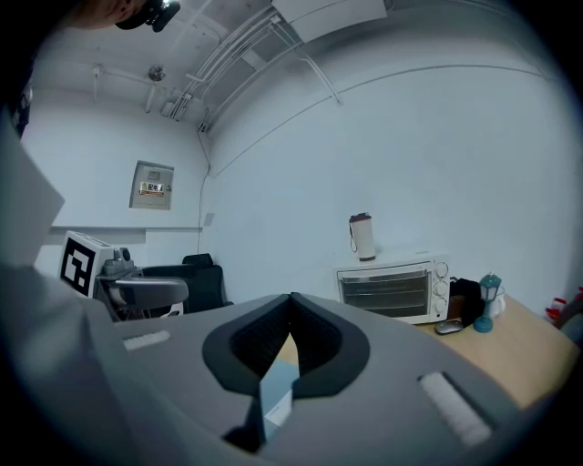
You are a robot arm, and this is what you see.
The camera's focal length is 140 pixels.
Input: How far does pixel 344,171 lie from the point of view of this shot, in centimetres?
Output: About 77.1 cm
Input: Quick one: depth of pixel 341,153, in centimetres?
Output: About 77.7 cm
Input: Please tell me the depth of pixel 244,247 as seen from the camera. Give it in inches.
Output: About 50.1 in
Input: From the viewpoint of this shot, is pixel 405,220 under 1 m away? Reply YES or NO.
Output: YES
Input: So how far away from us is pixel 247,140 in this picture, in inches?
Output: About 50.3 in
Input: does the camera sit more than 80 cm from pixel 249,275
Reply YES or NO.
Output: YES
